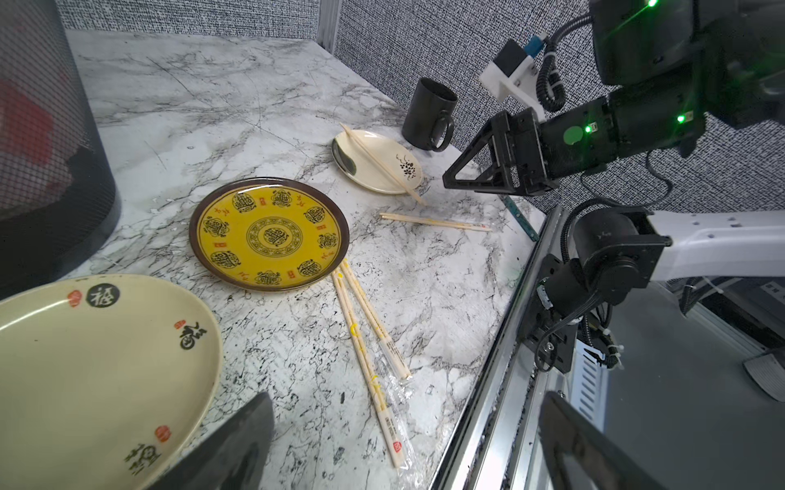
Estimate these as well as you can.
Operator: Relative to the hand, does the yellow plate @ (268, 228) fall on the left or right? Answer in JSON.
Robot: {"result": "left"}
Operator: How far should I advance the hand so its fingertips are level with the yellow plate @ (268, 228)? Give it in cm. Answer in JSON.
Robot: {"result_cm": 20.9}
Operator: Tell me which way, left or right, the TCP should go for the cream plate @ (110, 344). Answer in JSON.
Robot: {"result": "left"}
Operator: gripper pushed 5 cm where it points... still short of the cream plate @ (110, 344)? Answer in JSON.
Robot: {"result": true}
